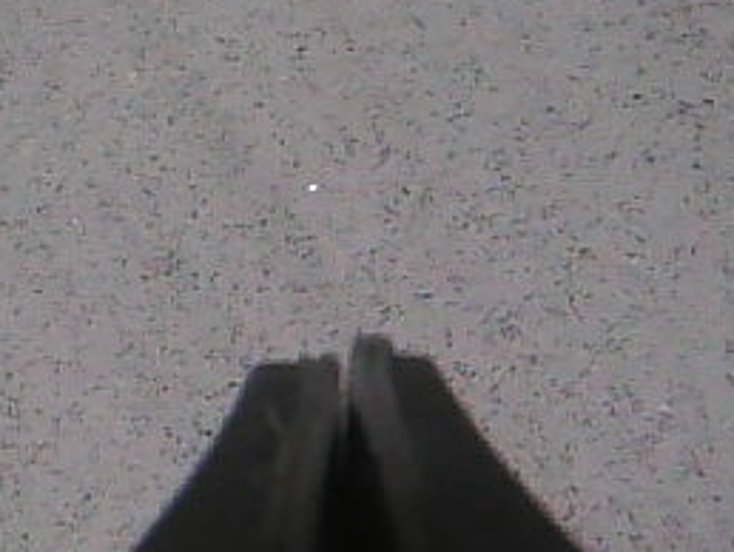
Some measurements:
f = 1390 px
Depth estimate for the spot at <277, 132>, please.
528 mm
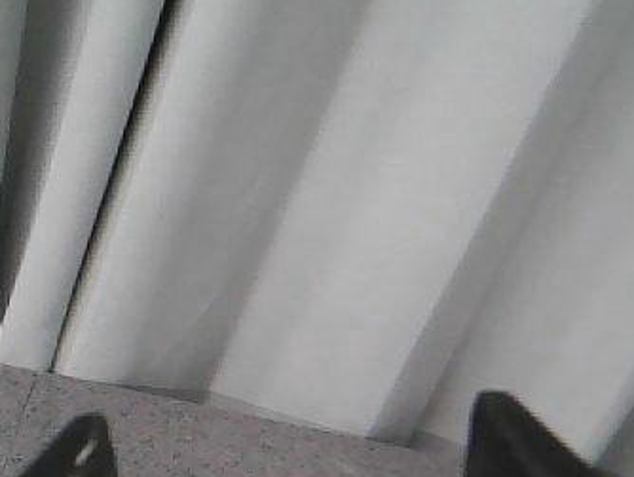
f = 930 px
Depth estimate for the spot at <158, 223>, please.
595 mm
